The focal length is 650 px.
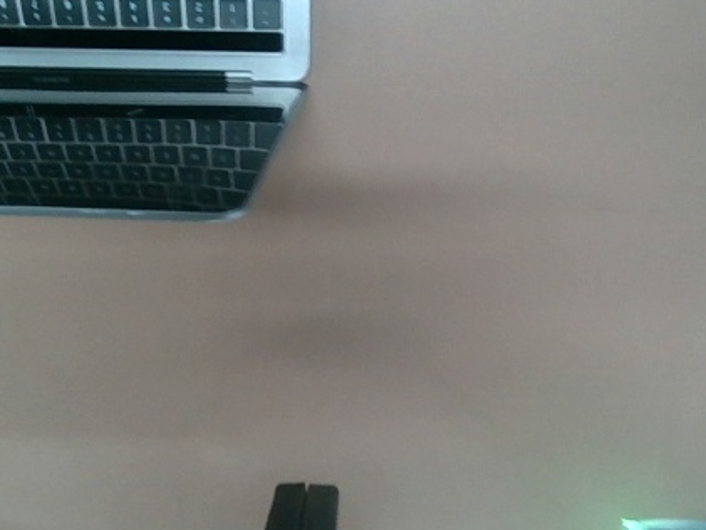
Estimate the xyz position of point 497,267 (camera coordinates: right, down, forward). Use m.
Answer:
(0.095, 0.002, 0.428)

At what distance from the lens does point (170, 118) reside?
1.209 ft

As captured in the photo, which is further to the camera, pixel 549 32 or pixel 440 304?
pixel 440 304

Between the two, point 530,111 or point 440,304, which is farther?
point 440,304

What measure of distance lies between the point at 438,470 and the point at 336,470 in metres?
0.078

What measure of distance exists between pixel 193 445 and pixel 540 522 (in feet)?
0.916

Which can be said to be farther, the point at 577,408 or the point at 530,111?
the point at 577,408

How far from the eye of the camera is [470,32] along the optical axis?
376 mm

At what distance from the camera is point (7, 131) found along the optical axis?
1.182 feet

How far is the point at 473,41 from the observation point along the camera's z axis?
378 mm

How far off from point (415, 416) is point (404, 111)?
0.718 feet

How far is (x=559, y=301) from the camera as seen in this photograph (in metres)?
0.435

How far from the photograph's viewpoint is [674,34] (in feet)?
1.225

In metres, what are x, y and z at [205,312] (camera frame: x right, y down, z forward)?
(-0.101, 0.033, 0.446)

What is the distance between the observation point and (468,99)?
15.35 inches

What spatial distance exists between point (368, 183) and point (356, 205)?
0.016 m

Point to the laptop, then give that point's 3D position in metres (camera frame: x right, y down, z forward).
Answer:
[64,52], at (-0.167, -0.123, 0.378)

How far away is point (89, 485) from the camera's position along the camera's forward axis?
1.655ft
